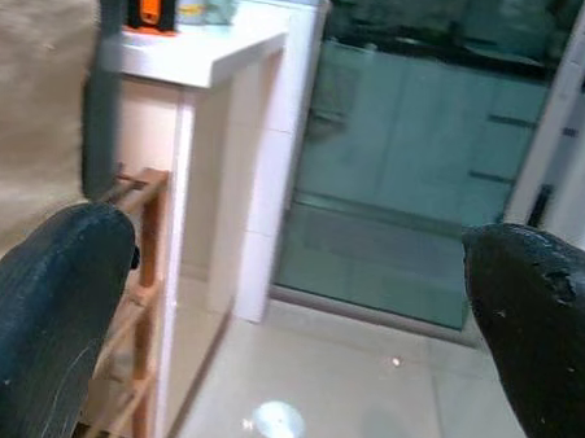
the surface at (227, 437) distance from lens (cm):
101.0
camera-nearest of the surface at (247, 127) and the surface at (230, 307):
surface at (247, 127)
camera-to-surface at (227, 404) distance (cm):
106.8
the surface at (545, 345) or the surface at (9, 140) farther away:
surface at (9, 140)
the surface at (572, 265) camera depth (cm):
7.7
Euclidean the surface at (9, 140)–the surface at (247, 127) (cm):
64.1
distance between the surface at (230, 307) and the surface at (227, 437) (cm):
29.6
